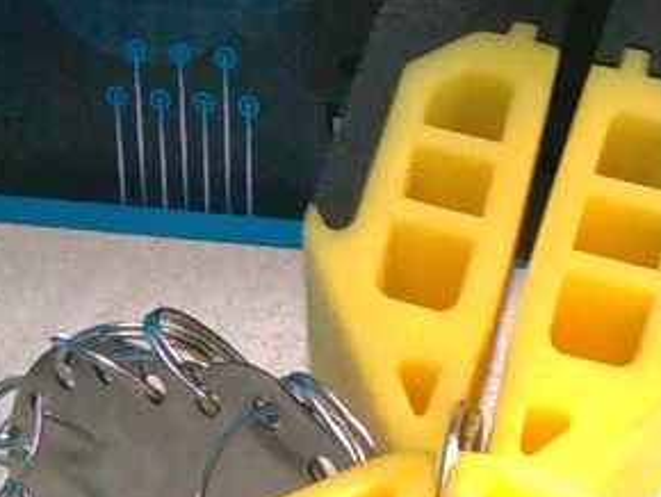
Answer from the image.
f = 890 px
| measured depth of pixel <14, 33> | 73.2 centimeters |
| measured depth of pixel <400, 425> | 10.1 centimeters |
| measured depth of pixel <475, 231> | 10.8 centimeters |
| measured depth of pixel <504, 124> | 11.9 centimeters |
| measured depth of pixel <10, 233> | 71.4 centimeters |
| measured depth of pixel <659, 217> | 10.6 centimeters |
